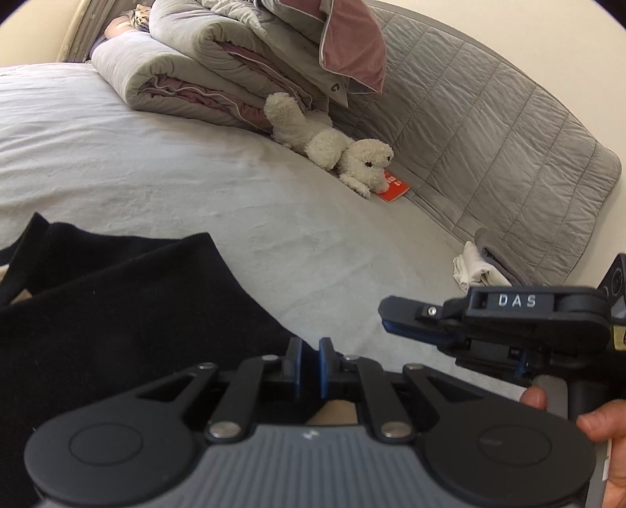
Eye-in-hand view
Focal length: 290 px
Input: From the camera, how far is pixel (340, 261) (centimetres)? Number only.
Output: 32.4
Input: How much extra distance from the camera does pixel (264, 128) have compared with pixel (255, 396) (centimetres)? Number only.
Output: 56.1
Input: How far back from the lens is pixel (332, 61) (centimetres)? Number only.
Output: 45.1
